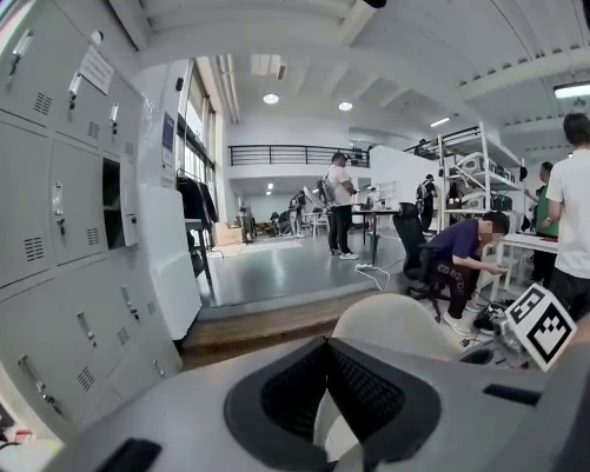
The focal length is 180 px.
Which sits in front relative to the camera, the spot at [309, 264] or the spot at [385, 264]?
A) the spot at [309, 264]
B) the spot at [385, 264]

B)

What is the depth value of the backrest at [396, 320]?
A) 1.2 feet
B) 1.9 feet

A)

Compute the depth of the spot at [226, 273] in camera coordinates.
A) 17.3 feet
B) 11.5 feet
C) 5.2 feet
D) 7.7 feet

D)

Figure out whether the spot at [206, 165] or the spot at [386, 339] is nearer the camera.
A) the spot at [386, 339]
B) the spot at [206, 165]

A)

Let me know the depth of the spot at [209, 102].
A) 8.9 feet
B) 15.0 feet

B)

